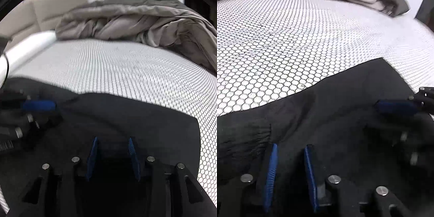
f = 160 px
1. Let me know the depth of pixel (360, 142). (Unit: millimetres) Reply in plain English.
The distance from the camera to pixel (360, 142) is 167 millimetres.
2. From the camera, how far is pixel (309, 74), in millimetres? Reply in plain English.
The estimated depth of pixel (309, 74) from the camera is 224 millimetres.
3. Estimate the camera's range to pixel (249, 182). (Unit: millimetres) Reply in plain English.
Pixel (249, 182) has a depth from the camera of 68 millimetres.
4. Tell me the distance from the viewpoint to pixel (383, 194). (Unit: millimetres) Reply in plain English.
The distance between the lens and pixel (383, 194) is 71 millimetres.
5. Could you estimate how far pixel (265, 63) is from the camera, in millimetres? Reply in plain English.
Looking through the camera, pixel (265, 63) is about 210 millimetres away.
